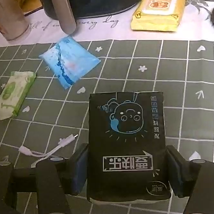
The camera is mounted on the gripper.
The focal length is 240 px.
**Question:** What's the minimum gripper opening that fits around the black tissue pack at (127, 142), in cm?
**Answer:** Around 4.3 cm across.

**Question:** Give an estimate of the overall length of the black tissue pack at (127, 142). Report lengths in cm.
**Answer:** 6.4 cm end to end.

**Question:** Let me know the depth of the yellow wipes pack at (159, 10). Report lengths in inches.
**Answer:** Maybe 17.0 in.

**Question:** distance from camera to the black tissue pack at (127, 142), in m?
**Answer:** Looks like 0.132 m.

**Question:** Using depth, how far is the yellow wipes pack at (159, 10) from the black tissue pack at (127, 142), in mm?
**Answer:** It comes to 357 mm.

